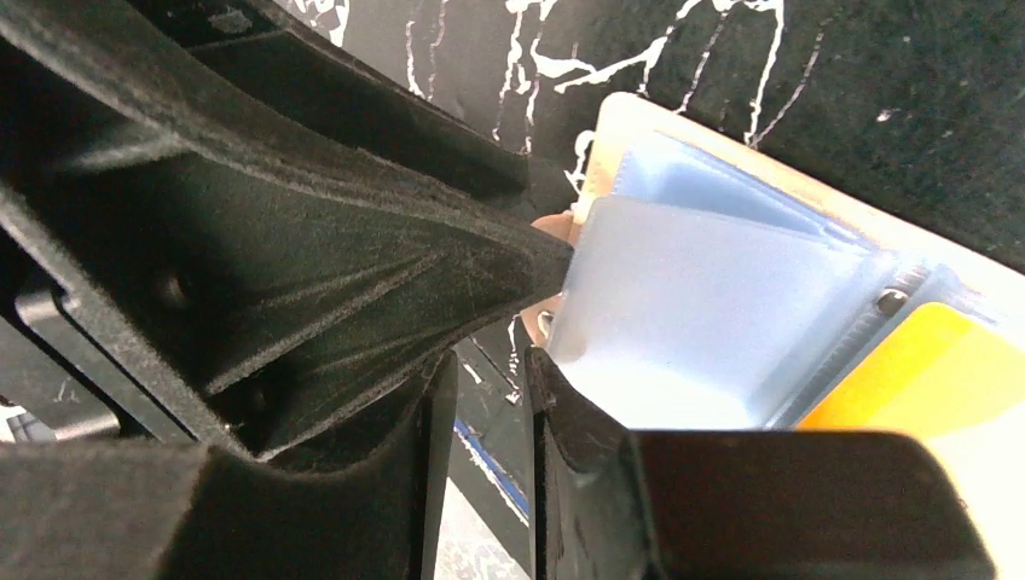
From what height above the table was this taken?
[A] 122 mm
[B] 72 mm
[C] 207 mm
[A] 122 mm
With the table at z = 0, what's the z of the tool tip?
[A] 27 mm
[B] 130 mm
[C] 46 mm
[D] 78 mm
[C] 46 mm
